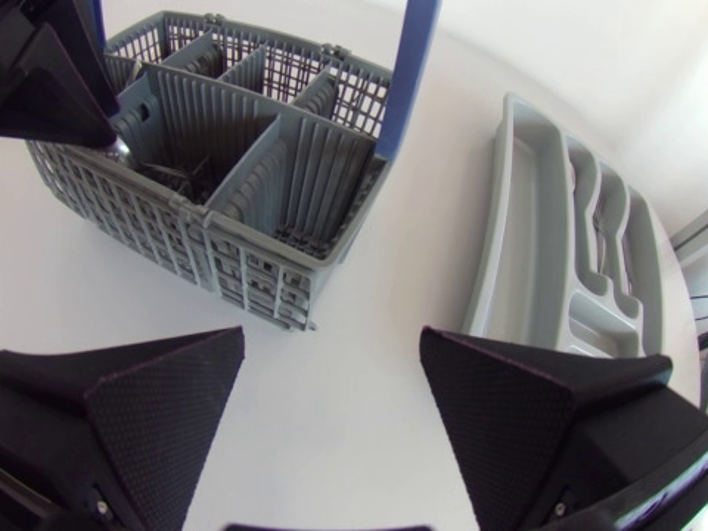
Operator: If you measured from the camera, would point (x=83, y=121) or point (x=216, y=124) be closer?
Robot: point (x=83, y=121)
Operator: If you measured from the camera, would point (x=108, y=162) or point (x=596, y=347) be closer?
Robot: point (x=108, y=162)
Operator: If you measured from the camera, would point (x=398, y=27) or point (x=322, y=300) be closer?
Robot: point (x=322, y=300)
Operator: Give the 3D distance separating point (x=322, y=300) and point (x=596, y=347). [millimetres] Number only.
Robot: 278
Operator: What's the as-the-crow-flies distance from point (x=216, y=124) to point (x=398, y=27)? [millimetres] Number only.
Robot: 486
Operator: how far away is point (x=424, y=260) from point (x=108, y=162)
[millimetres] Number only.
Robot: 238
